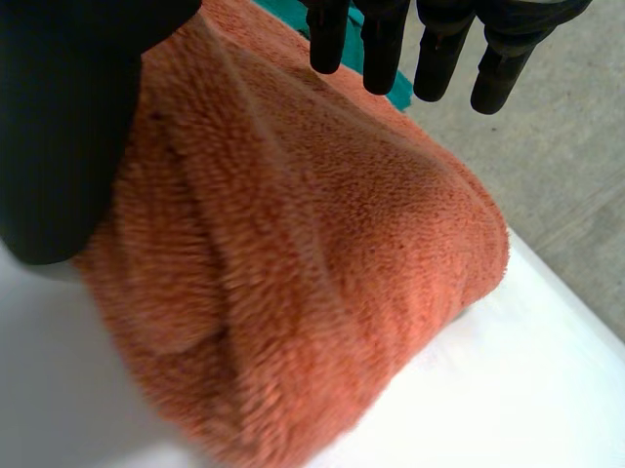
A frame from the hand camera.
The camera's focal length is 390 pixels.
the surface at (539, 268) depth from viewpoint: 564 millimetres
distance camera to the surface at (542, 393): 226 millimetres
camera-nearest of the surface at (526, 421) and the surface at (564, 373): the surface at (526, 421)
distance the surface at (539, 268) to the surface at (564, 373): 332 millimetres
